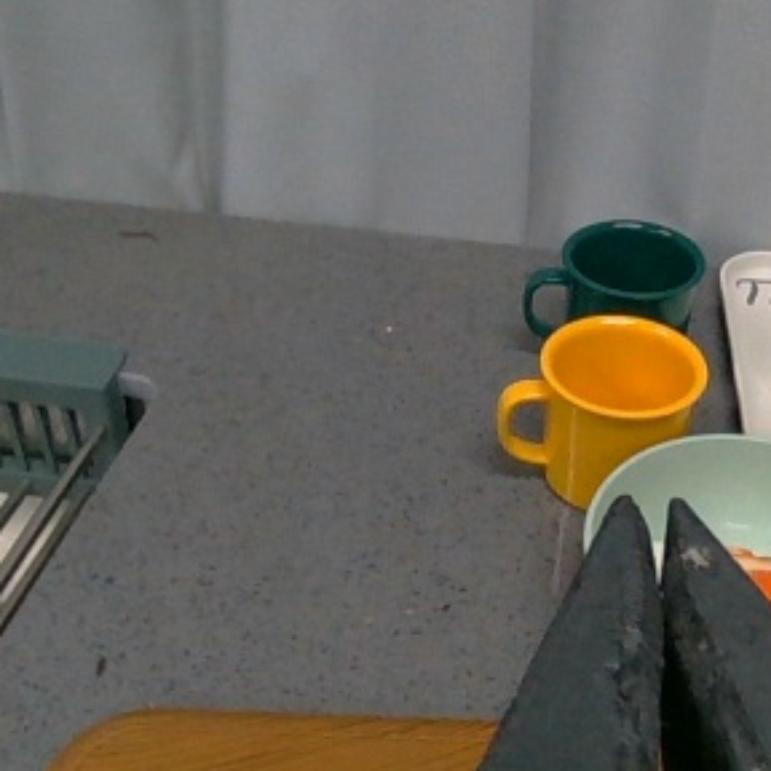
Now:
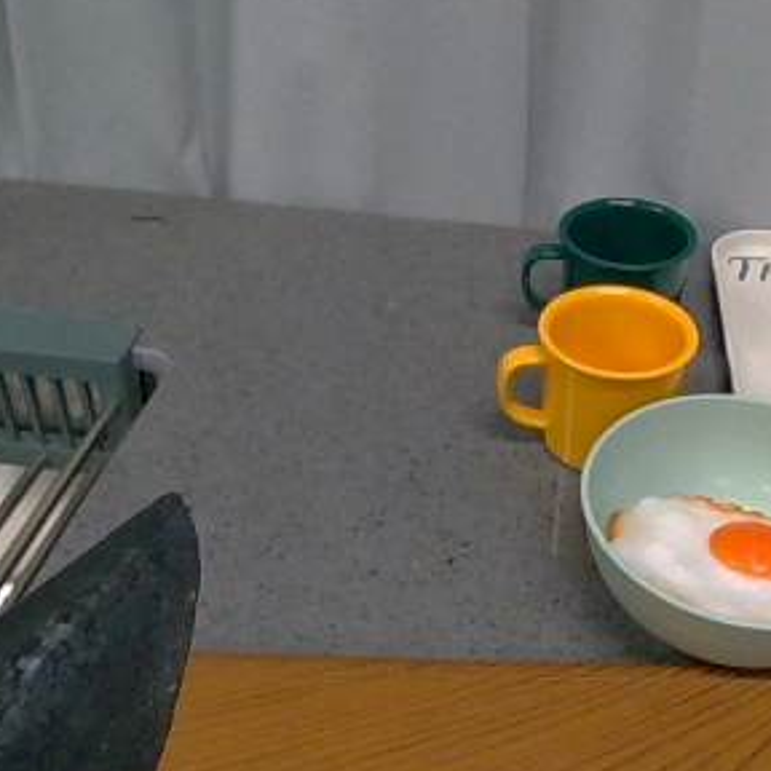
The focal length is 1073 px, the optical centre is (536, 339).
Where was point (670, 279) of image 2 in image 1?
[678, 308]
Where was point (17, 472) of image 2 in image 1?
[0, 498]
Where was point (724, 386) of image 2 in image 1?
[732, 417]
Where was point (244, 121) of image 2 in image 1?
[239, 134]
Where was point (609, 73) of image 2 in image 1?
[615, 88]
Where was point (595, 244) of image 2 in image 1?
[600, 271]
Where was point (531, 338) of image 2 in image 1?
[533, 368]
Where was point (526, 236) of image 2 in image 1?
[528, 256]
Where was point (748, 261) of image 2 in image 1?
[757, 283]
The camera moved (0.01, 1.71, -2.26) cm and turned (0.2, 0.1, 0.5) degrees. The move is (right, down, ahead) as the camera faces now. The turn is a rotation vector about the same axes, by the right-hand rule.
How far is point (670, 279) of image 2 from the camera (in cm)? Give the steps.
Match in image 1: (678, 308)
Lens distortion: small
Corrected for the turn = (678, 308) rotated by (-0.2, -0.1, -0.5) degrees = (676, 311)
Disparity in y = 311 - 279 = 32 px
Pixels from centre = 311 - 339 = -28 px
Depth = (focal length × move down - pixels from centre × move ahead) / disparity = (1073 × 1.71 - (-28) × (-2.26)) / 32 = (1834.83 - 63.28) / 32 = 1771.55 / 32 = 55.4 cm
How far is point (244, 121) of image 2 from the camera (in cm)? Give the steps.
Match in image 1: (239, 134)
Lens distortion: small
Corrected for the turn = (239, 134) rotated by (-0.2, -0.1, -0.5) degrees = (235, 140)
Disparity in y = 140 - 121 = 19 px
Pixels from centre = 140 - 339 = -199 px
Depth = (focal length × move down - pixels from centre × move ahead) / disparity = (1073 × 1.71 - (-199) × (-2.26)) / 19 = (1834.83 - 449.74) / 19 = 1385.09 / 19 = 72.9 cm
